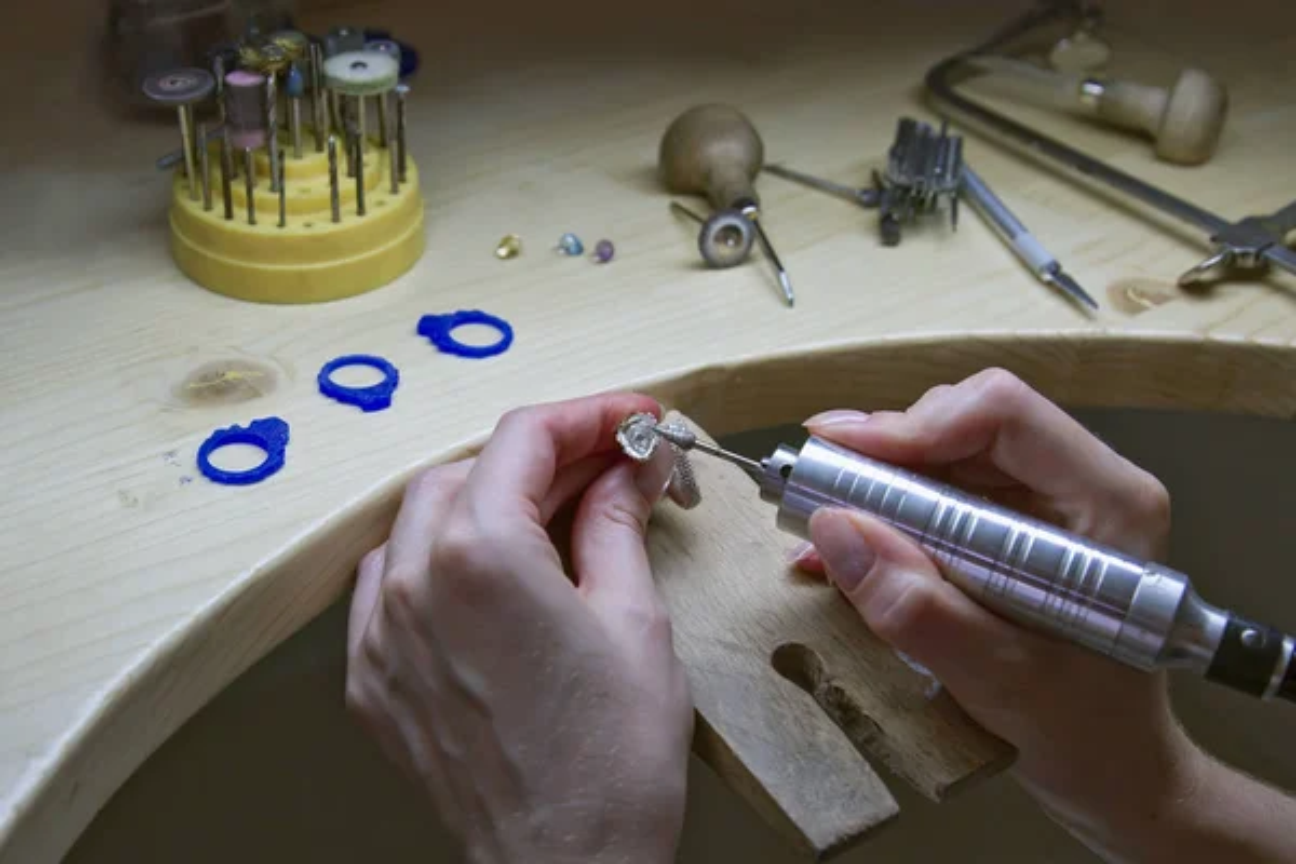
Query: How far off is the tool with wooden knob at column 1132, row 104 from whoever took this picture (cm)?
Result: 75 centimeters.
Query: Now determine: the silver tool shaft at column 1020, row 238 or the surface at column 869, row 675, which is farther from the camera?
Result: The silver tool shaft at column 1020, row 238.
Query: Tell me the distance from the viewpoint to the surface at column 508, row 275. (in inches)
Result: 26 inches.
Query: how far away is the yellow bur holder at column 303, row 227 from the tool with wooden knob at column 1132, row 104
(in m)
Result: 0.29 meters.
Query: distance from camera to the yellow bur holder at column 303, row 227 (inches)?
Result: 25 inches.
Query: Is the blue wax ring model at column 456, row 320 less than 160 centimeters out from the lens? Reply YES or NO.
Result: YES.
